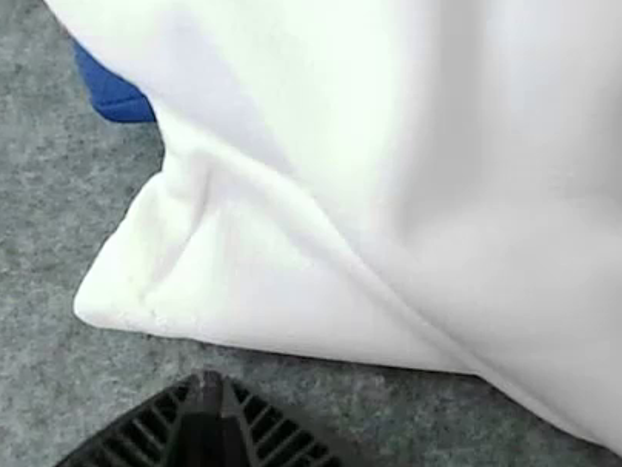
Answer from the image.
Find the real distance, not the image one, between the point at 177,273 and the point at 83,292.
2.1cm
In this picture, how far from the camera is the point at 22,137?
14.3cm
Camera distance of the point at 83,292?
13.1cm
Estimate the distance between the camera and the point at 177,273.
12.4cm
